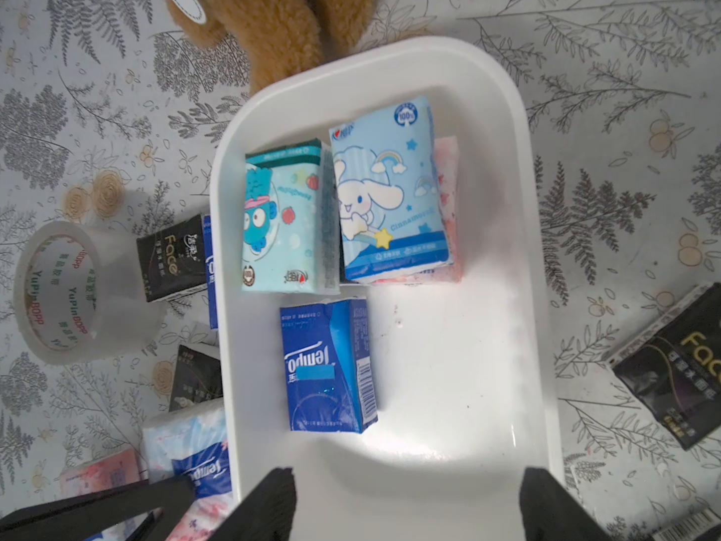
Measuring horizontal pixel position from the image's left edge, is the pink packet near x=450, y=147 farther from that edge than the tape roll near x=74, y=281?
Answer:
Yes
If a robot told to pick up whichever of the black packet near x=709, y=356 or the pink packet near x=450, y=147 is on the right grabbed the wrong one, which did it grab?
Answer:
The pink packet
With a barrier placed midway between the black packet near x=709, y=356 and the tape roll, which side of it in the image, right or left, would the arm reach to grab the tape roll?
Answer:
Left
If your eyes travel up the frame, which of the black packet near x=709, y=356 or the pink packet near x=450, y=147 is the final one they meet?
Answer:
The pink packet
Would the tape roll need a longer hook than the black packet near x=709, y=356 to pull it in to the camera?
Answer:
Yes
